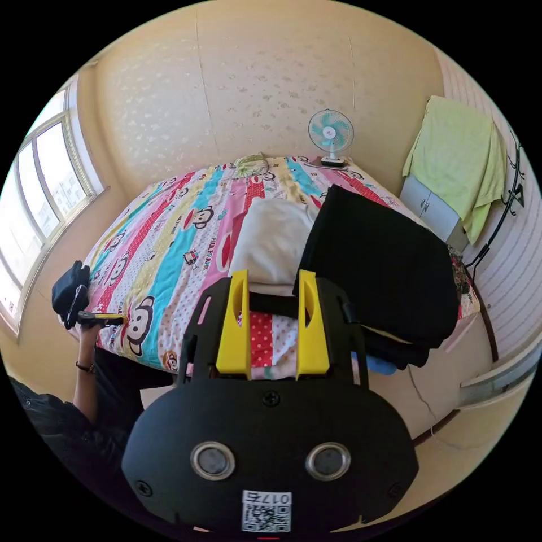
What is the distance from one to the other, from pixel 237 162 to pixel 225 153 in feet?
1.21

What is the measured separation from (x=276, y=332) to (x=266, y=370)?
0.438ft

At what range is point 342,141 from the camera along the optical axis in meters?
1.30

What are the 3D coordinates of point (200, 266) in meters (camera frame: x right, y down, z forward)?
(-0.352, -0.047, 0.743)

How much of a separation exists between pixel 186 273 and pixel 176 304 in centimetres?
17.6

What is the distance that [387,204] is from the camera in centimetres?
95.3

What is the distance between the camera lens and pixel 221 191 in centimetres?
130.1

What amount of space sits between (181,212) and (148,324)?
962 mm

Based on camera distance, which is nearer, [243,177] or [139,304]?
[139,304]

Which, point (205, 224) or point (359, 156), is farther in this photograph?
point (359, 156)

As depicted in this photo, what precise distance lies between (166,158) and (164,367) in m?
2.74

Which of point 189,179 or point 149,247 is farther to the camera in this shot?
point 189,179

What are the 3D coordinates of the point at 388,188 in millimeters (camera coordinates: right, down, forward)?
(2016, -1486, 1981)

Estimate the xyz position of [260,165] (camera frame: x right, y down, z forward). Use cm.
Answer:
(-11.4, -124.2, 151.7)

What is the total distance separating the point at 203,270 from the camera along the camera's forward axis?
0.72 meters

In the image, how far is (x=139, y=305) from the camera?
59.1cm

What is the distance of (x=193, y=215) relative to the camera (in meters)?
1.06

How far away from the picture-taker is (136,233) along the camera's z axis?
1.04 m

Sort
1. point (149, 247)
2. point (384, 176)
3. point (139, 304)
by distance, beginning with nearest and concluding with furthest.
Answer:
1. point (139, 304)
2. point (149, 247)
3. point (384, 176)

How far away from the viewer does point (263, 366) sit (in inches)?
17.77

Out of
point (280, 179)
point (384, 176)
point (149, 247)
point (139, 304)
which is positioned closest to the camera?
point (139, 304)

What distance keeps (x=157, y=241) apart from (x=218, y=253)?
0.55 meters

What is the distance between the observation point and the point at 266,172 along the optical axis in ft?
4.89
